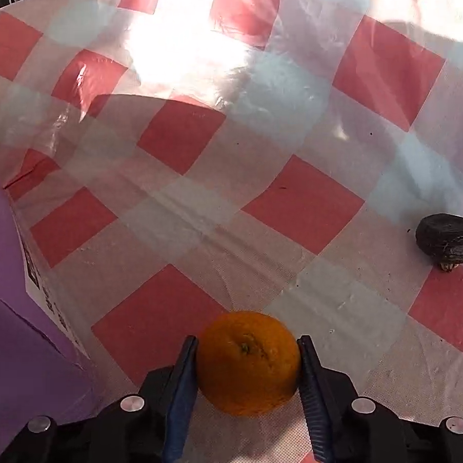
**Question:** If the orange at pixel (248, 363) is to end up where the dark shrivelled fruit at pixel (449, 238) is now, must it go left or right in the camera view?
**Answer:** right

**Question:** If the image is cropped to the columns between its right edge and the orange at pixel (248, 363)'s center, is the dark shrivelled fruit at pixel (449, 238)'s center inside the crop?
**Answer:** yes

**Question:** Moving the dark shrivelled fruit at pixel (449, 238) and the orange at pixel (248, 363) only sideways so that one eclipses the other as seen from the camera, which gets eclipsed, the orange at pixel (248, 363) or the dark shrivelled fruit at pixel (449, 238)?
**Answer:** the dark shrivelled fruit

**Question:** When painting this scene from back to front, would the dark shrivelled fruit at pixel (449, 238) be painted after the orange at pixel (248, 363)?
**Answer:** no

